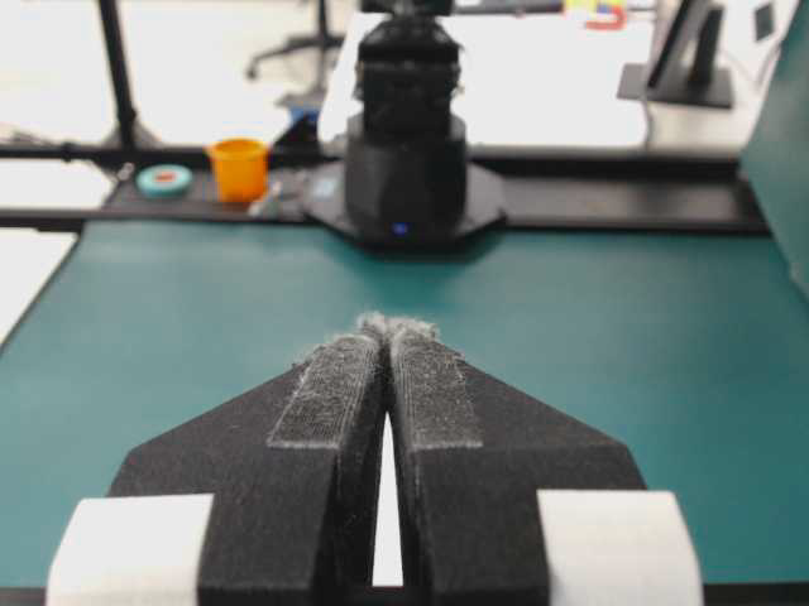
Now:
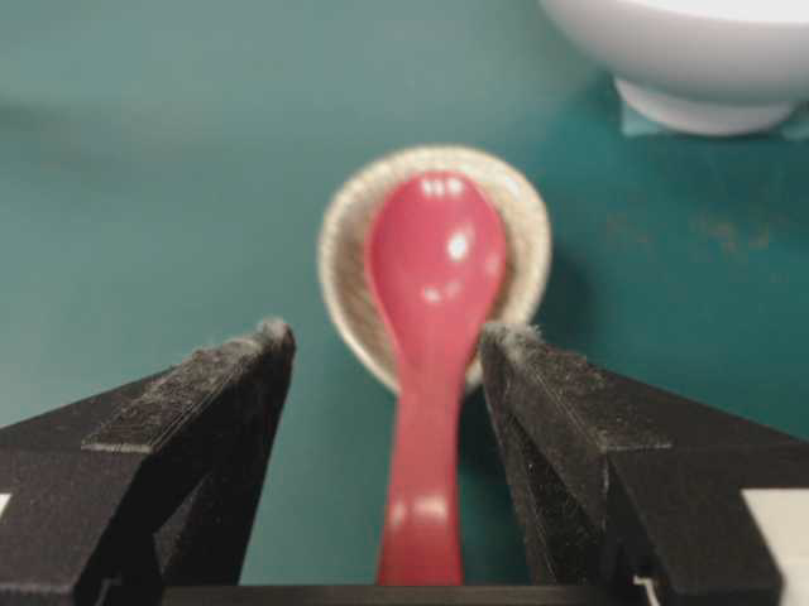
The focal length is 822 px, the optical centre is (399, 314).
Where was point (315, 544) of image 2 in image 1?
out of view
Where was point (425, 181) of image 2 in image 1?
out of view
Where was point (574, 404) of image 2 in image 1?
on the gripper
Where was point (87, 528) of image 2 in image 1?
on the gripper
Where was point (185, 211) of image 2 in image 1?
out of view
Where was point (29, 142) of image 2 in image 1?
out of view
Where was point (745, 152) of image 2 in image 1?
out of view
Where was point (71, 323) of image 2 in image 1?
out of view
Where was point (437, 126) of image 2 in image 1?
out of view
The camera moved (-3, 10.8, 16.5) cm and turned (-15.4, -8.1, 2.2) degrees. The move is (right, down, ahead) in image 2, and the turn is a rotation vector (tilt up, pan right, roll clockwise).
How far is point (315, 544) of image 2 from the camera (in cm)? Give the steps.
In image 1: out of view, so can't triangulate
Depth by eye ≈ 19.7 cm
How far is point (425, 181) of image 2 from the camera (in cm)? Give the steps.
In image 1: out of view, so can't triangulate
Depth by eye ≈ 24.0 cm
